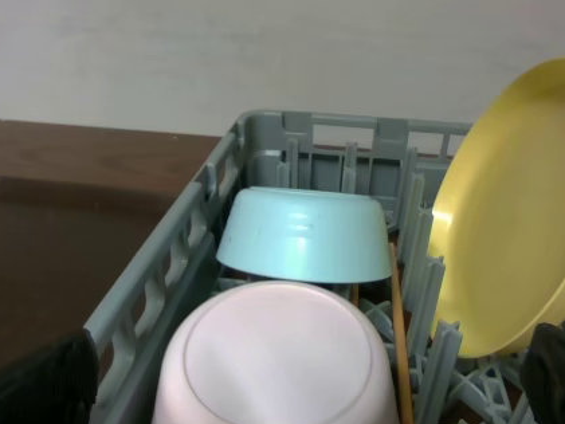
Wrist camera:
Please tell me whether the point at (507, 101) or the point at (69, 416) is farther from the camera.
Answer:
The point at (507, 101) lies farther out.
How far does the point at (365, 294) sit from the point at (473, 215)? Report lengths in centimeters.
Answer:
They're about 10.3 cm apart.
the depth at the point at (491, 326)? Report lengths in centimeters.
Answer:
The depth is 25.2 cm.
Guess how far the point at (505, 346) is from the lens. Report lengths in centimeters.
Answer:
Estimated at 20.1 cm.
Quick check: how far is the point at (507, 101) from the point at (69, 416)? Report lengths in centimeters.
Answer:
Close to 30.7 cm.
Depth of the point at (365, 294) from the viewer? Report lengths in centimeters.
Answer:
It's 34.5 cm away.
Is the point at (122, 376) farther from the camera than the point at (473, 215), or is it the other way around?
Answer:
The point at (473, 215) is further away.
